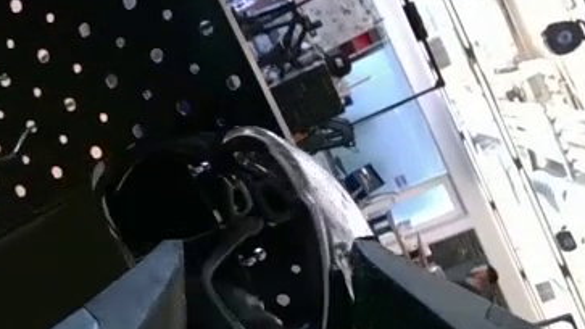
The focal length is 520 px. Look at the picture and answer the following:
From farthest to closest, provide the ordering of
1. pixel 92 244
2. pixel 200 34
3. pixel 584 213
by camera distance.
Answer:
pixel 584 213 → pixel 200 34 → pixel 92 244

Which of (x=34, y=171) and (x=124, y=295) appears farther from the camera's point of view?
(x=34, y=171)

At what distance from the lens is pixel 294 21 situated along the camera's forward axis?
3611 mm

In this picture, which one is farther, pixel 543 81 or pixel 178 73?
pixel 543 81

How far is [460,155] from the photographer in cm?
446.6

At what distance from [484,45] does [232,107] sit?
15.000ft

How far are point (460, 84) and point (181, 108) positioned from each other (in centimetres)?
456.1

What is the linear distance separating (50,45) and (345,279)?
0.589 feet

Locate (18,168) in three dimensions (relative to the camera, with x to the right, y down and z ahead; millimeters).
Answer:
(-137, 2, 245)

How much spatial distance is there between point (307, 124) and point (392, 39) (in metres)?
1.55

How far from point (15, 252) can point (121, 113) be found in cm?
8.5

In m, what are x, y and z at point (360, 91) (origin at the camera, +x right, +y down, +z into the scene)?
(0.529, -0.594, 4.374)

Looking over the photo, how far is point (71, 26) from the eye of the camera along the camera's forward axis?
0.22 metres

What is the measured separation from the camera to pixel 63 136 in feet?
0.78

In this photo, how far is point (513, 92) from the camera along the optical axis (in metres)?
4.44

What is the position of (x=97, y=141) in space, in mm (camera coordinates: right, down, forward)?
(-91, -11, 233)

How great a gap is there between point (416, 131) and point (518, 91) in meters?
0.84

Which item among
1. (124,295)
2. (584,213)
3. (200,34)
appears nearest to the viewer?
(124,295)

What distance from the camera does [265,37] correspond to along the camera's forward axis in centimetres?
355.8

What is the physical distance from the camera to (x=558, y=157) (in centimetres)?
438.1

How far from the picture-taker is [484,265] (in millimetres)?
4434

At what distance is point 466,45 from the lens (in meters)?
4.43
